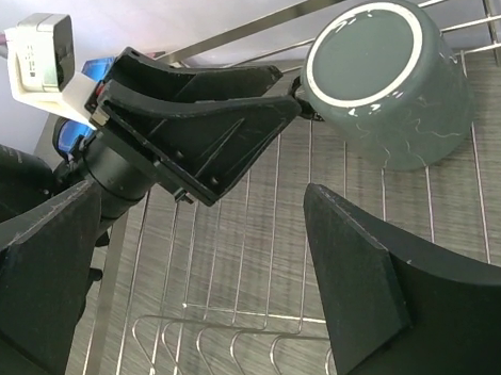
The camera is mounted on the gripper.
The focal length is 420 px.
**Question:** Determine the length of the dark grey mug. Report lengths in cm.
**Answer:** 12.0

**Question:** Q: distance between the dark grey mug located at (383, 79) and the silver dish rack located at (205, 309), in cm?
**Answer:** 26.5

**Question:** Could you estimate how far the dark grey mug is from the camera, in cm?
**Answer:** 23.4

**Question:** From this photo, how wide is the dark grey mug, in cm?
**Answer:** 7.8

